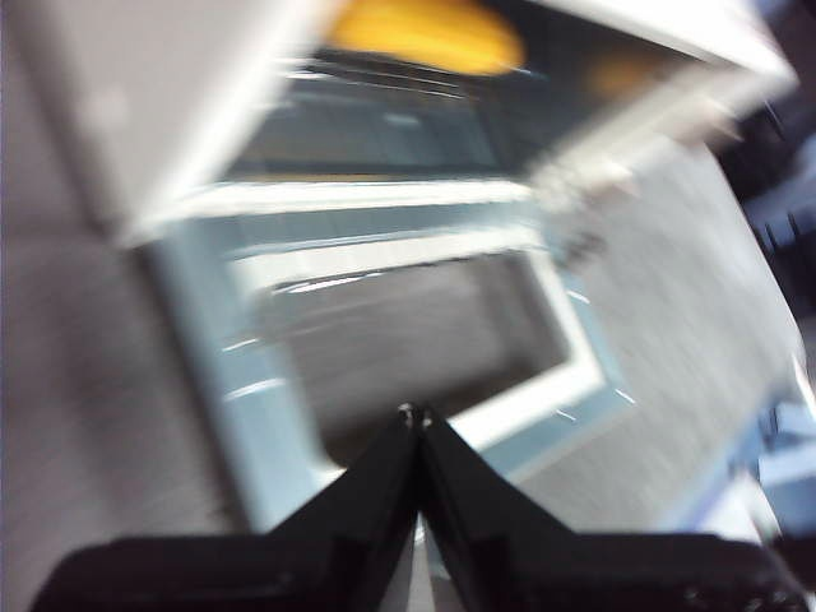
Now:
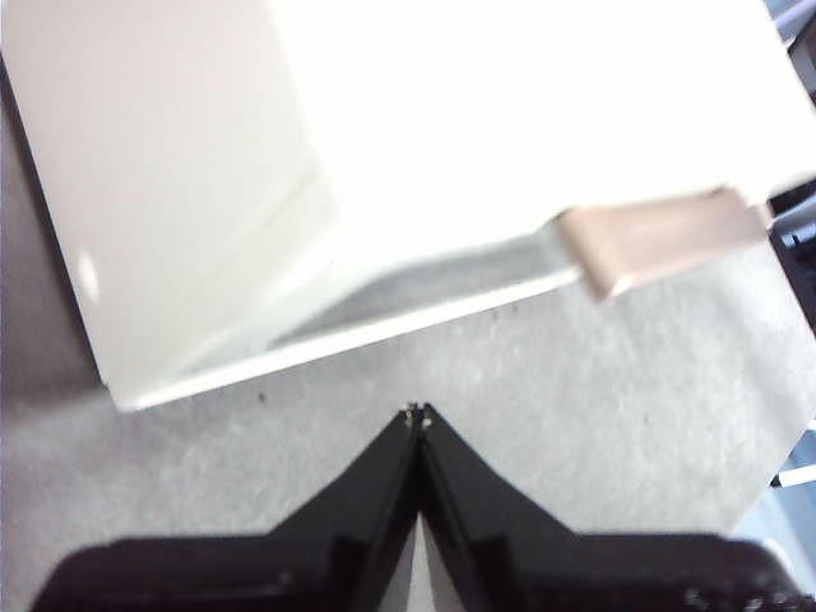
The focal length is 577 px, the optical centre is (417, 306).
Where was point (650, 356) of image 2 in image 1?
[629, 295]
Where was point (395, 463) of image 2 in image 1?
on the gripper
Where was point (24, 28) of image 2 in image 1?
out of view
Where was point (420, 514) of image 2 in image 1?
on the gripper
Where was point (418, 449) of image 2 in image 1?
on the gripper
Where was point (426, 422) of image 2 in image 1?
on the gripper
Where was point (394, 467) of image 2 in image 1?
on the gripper
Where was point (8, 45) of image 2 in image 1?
out of view
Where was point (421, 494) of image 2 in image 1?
on the gripper
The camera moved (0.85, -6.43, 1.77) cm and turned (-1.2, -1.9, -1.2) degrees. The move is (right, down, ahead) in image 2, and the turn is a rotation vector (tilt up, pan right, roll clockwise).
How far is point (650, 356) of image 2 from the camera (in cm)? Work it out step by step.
In image 1: (629, 295)
Lens distortion: small
With the camera's turn undone = (629, 295) rotated by (1.2, 1.9, 1.2) degrees = (651, 287)
Parallax in y = 287 - 356 = -69 px
Pixels from centre = 287 - 306 = -19 px
Depth = (focal length · move down - pixels from centre · move ahead) / parallax = (577 · (-6.43) - (-19) · 1.77) / (-69) = (-3710.11 - (-33.63)) / (-69) = -3676.48 / (-69) = 53.3 cm
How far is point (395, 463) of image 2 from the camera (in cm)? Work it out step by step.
In image 1: it moves with the camera, so can't triangulate
Estimated depth ≈ 10.0 cm
